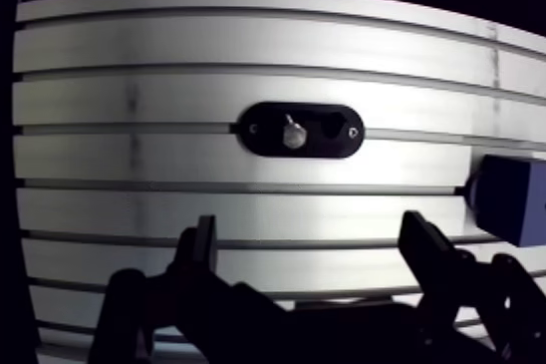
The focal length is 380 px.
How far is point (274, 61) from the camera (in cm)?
30.6
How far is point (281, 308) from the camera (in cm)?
10.0
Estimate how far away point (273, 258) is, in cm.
33.3
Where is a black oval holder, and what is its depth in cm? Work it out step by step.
Position in the image: (321, 149)
Edges: (230, 127), (365, 132)
Size in pixels = √((365 − 230)² + (132 − 127)²) = 135 px
Actual size ≈ 11.4 cm
Distance from the camera = focal length × actual size ÷ size in pixels = 380 × 11.4 ÷ 135 = 32.1 cm
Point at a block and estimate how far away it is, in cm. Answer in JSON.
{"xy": [525, 200], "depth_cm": 26.0}
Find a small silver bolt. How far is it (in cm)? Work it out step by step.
Position in the image: (293, 135)
Edges: (292, 149), (297, 122)
Size in pixels = √((297 − 292)² + (149 − 122)²) = 27 px
Actual size ≈ 1.9 cm
Distance from the camera = focal length × actual size ÷ size in pixels = 380 × 1.9 ÷ 27 = 26.7 cm
